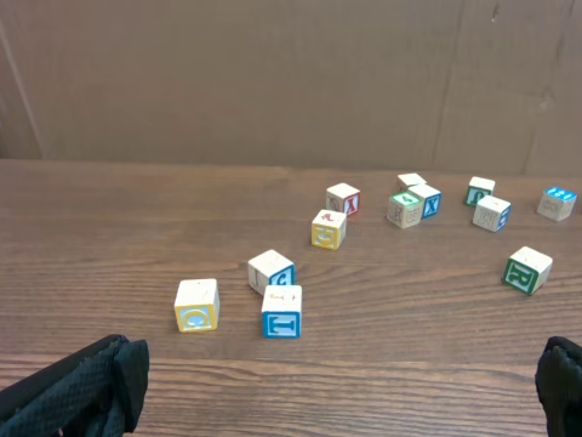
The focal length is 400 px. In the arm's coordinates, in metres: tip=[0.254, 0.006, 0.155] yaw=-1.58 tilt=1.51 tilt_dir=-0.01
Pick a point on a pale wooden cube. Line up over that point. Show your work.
Pale wooden cube: pixel (270, 267)
Going straight down, the gripper lands: below the image
Offset right in the image ≈ -0.045 m
Offset up in the image ≈ 0.213 m
Image right, in the arm's axes = (cos(yaw), sin(yaw)) = (cos(-1.58), sin(-1.58)) = (-0.009, -1.000)
Image up, in the arm's axes = (-sin(yaw), cos(yaw)) = (1.000, -0.009)
Move = offset right · image right + offset up · image up = -0.045 · (-0.009, -1.000) + 0.213 · (1.000, -0.009) = (0.213, 0.043) m
Goal = tip + move = (0.254, 0.006) + (0.213, 0.043) = (0.467, 0.049) m
Length of the move = √(0.213² + 0.043²) = 0.217 m
Lined up before moving (within 0.02 m)? 0.217 ≥ 0.02, so no
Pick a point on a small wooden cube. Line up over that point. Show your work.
Small wooden cube: pixel (281, 307)
Going straight down, the gripper lands: below the image
Offset right in the image ≈ -0.031 m
Offset up in the image ≈ 0.165 m
Image right, in the arm's axes = (cos(yaw), sin(yaw)) = (cos(-1.58), sin(-1.58)) = (-0.009, -1.000)
Image up, in the arm's axes = (-sin(yaw), cos(yaw)) = (1.000, -0.009)
Move = offset right · image right + offset up · image up = -0.031 · (-0.009, -1.000) + 0.165 · (1.000, -0.009) = (0.165, 0.030) m
Goal = tip + move = (0.254, 0.006) + (0.165, 0.030) = (0.419, 0.036) m
Length of the move = √(0.165² + 0.030²) = 0.168 m
Lined up before moving (within 0.02 m)? 0.168 ≥ 0.02, so no
